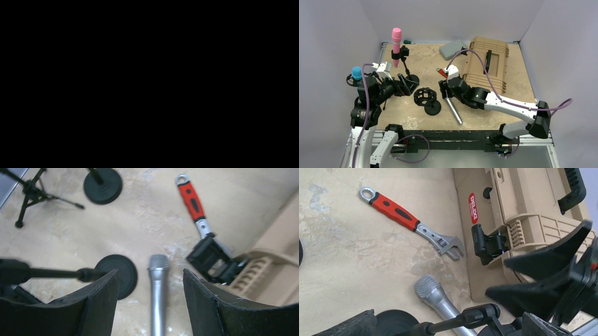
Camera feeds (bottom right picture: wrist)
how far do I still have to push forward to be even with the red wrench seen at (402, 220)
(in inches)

It's 13.7 in.

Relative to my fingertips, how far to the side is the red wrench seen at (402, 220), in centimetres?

That's 11.7 cm left.

